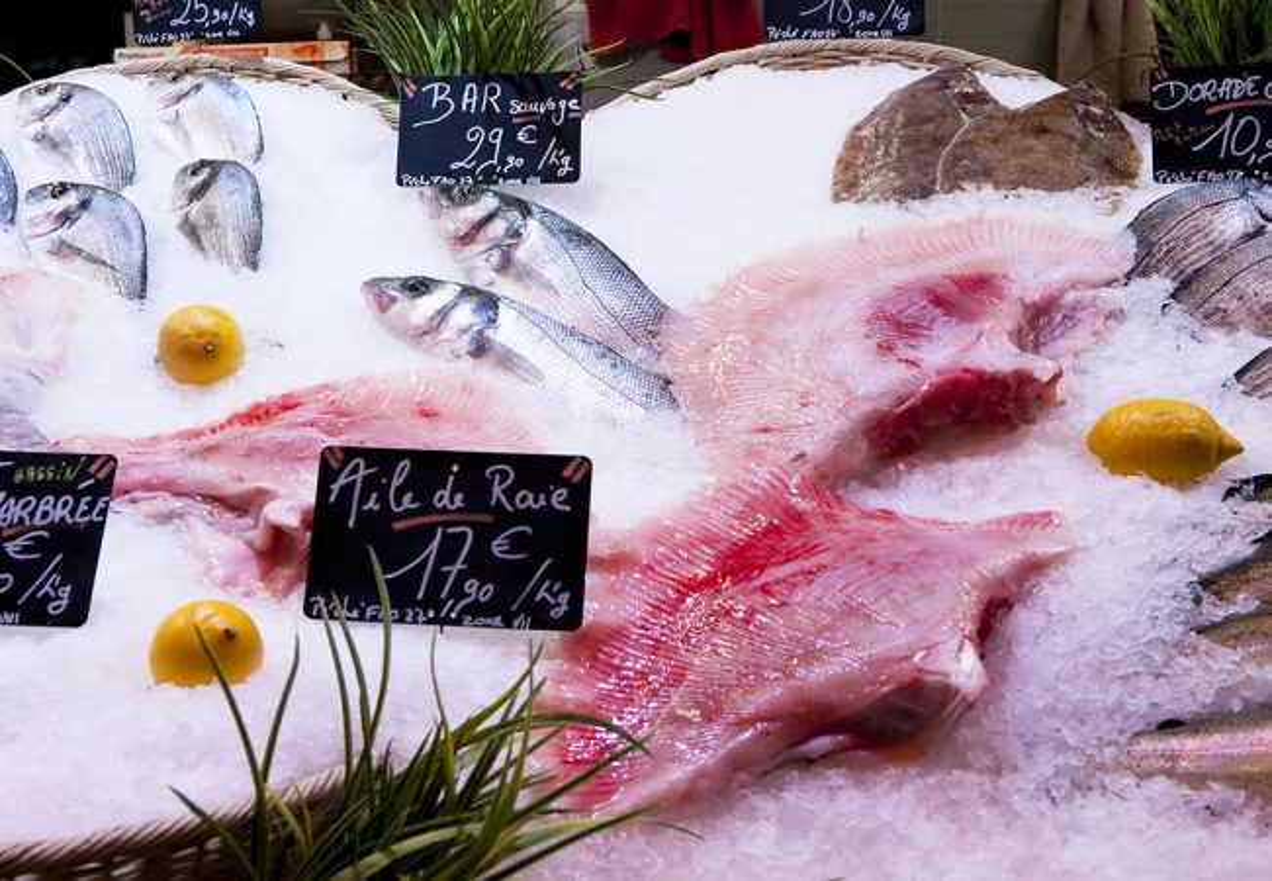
<question>The yellow lemon located at [1161, 441] vs the price tag on ice located at [451, 537]: which is larger in real life?</question>
<answer>the price tag on ice</answer>
